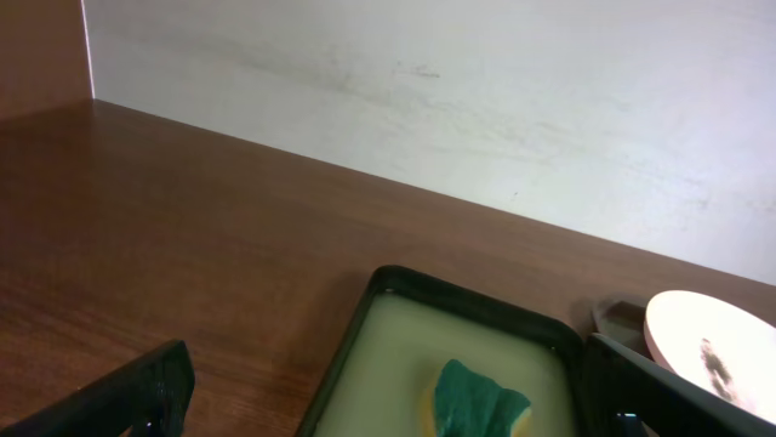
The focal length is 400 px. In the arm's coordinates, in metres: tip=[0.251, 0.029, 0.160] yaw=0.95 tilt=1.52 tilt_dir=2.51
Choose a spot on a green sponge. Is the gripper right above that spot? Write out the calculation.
Green sponge: at (473, 408)
Where the gripper would land: below the image
Gap right in the image ≈ 0.091 m
Gap up in the image ≈ 0.098 m
Image right, in the arm's axes = (cos(yaw), sin(yaw)) = (cos(0.95), sin(0.95)) = (0.582, 0.813)
Image up, in the arm's axes = (-sin(yaw), cos(yaw)) = (-0.813, 0.582)
Move = gap right * image right + gap up * image up = 0.091 * (0.582, 0.813) + 0.098 * (-0.813, 0.582) = (-0.027, 0.131) m
Goal = tip + move = (0.251, 0.029) + (-0.027, 0.131) = (0.224, 0.160) m
Length of the move = sqrt((-0.027)^2 + 0.131^2) = 0.134 m
Lined up (within 0.02 m)? 0.134 >= 0.02, so no
